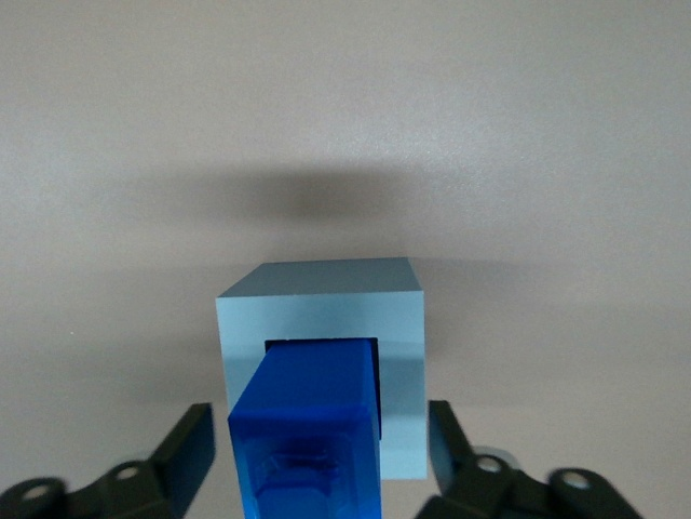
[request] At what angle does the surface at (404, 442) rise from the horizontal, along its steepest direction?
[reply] 3°
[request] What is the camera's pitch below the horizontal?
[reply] 80°
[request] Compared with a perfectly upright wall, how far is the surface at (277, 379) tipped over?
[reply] 1°
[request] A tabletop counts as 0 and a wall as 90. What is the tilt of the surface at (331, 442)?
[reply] 5°
